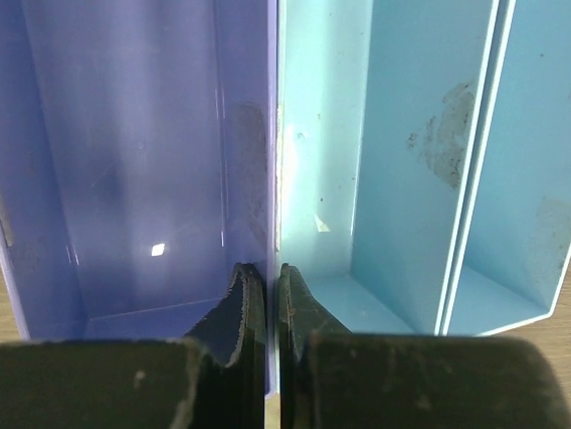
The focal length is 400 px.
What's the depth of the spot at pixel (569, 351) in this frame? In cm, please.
35.5 cm
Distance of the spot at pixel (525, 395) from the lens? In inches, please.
1.2 in
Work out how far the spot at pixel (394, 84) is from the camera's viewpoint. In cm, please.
17.4 cm
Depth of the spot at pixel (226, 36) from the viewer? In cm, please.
14.7 cm
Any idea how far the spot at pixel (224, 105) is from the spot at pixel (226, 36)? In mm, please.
28 mm
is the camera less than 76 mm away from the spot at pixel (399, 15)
no
